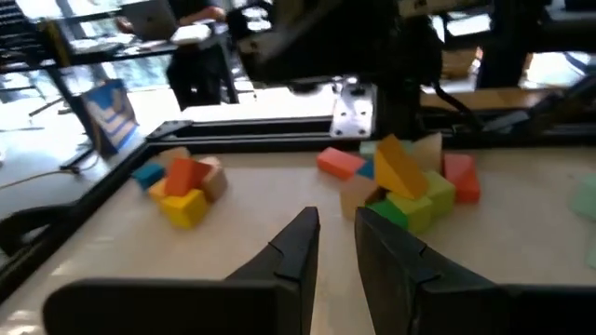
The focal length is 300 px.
pixel (x=205, y=188) or pixel (x=491, y=210) nearer to camera
Tell me briefly. Of the two, pixel (x=205, y=188) and pixel (x=491, y=210), the one nearest the camera is pixel (x=491, y=210).
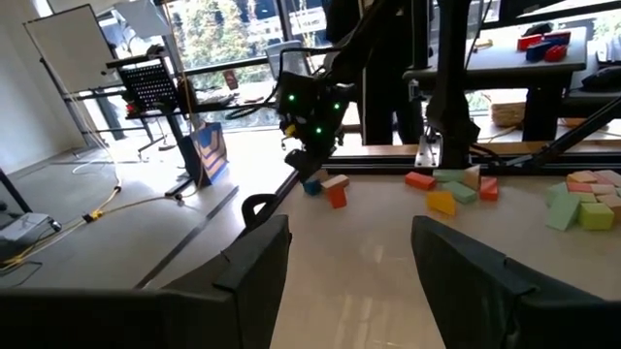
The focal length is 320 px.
pixel (x=62, y=98) or pixel (x=200, y=119) nearer to camera
Tell me briefly. Of the two, pixel (x=62, y=98) and pixel (x=200, y=119), the one nearest the camera is pixel (x=200, y=119).
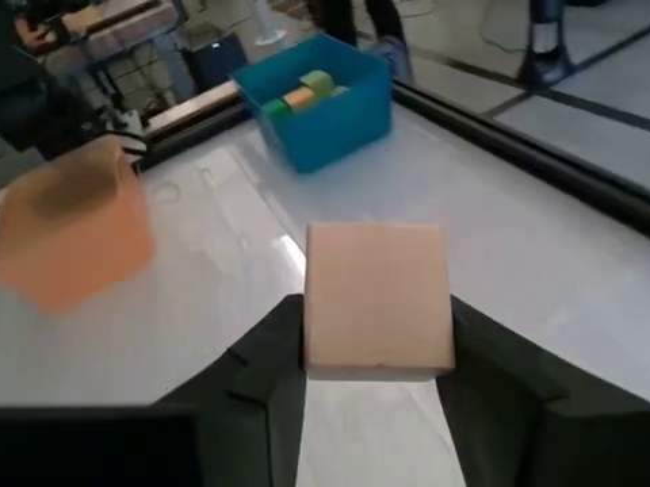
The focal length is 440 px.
pixel (x=29, y=114) or pixel (x=584, y=53) nearer to camera
Tell me briefly. Of the two, pixel (x=29, y=114) and pixel (x=584, y=53), the one nearest the camera is pixel (x=29, y=114).
